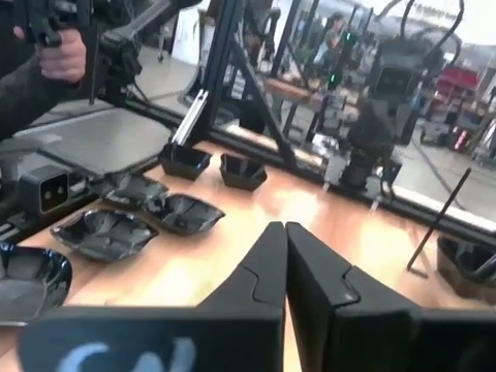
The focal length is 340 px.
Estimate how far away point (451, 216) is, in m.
0.657
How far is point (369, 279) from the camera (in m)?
0.069
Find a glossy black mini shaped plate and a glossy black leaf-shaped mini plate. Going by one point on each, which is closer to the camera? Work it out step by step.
Glossy black mini shaped plate: pixel (10, 285), depth: about 27.4 cm
Glossy black leaf-shaped mini plate: pixel (187, 216), depth: about 42.3 cm
Compare the depths: 27.4 < 42.3
Closer to the camera: glossy black mini shaped plate
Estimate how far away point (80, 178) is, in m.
0.411
